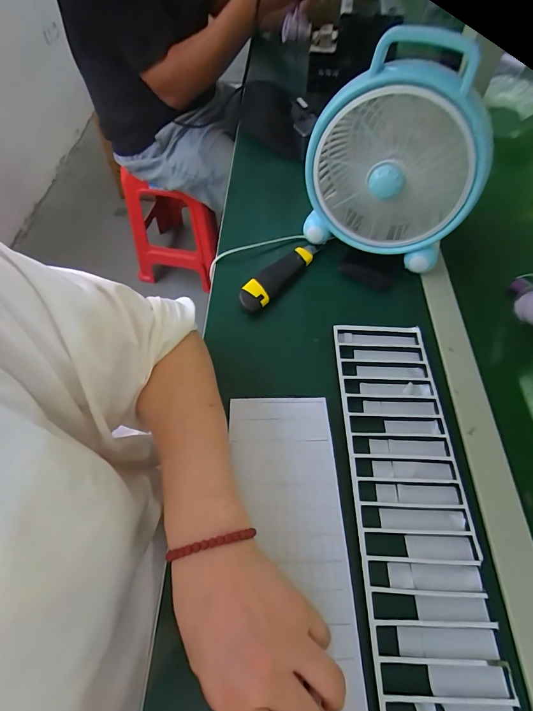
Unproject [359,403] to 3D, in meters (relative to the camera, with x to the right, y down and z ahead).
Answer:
(0.106, 0.055, 0.423)

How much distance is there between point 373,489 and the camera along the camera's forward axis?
0.370 meters

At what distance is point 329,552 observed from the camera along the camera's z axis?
0.335 metres

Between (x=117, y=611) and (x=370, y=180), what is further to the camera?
(x=370, y=180)

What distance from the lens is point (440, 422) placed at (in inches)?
16.11

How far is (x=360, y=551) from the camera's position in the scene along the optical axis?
0.340 m

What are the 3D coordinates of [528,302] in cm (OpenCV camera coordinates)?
(32.9, -6.6, 46.9)

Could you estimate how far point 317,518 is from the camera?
0.351 meters

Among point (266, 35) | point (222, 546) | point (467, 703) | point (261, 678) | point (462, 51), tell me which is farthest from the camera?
point (266, 35)

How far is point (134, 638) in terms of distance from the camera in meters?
0.285

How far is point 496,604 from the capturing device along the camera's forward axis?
0.320m

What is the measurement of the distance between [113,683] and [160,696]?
0.130 metres

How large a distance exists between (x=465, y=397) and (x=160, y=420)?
34.0 centimetres

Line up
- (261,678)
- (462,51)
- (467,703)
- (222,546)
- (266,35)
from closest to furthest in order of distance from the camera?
(261,678)
(222,546)
(467,703)
(462,51)
(266,35)

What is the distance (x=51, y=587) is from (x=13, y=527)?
4.3 centimetres

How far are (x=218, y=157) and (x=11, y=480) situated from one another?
3.137 feet

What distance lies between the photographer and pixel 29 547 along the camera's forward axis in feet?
0.666

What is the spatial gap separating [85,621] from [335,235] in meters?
0.503

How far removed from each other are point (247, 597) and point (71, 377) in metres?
0.196

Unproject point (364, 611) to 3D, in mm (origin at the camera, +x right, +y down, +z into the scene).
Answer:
(83, 216, 316)

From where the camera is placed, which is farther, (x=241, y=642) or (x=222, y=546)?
(x=222, y=546)

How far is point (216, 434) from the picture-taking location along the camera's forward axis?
1.024ft
